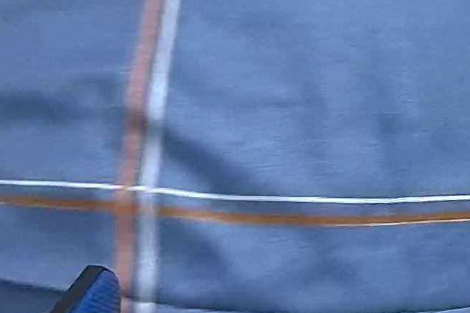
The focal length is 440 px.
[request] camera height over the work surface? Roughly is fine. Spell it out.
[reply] sixteen centimetres
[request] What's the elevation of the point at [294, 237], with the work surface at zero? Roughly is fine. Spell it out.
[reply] zero centimetres
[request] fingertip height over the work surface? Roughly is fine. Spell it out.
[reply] three centimetres
